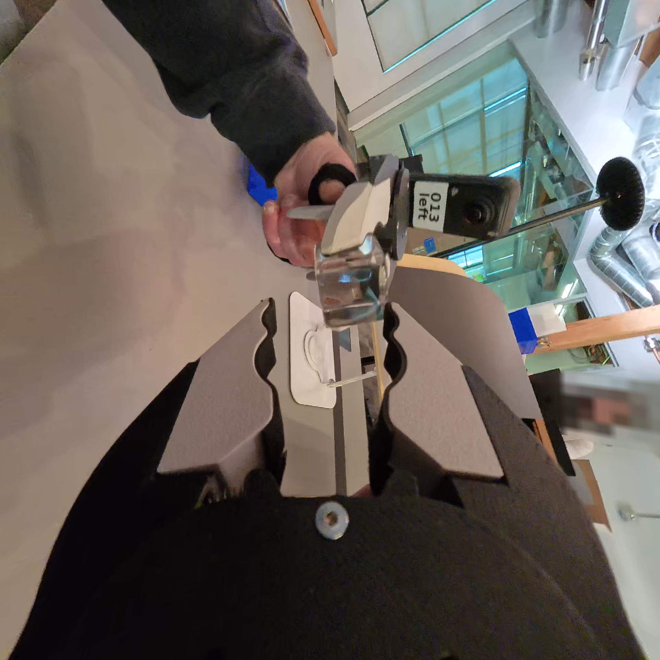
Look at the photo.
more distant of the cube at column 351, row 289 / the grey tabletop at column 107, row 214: The grey tabletop
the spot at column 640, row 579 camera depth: 2931 millimeters
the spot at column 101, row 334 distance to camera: 253 millimeters
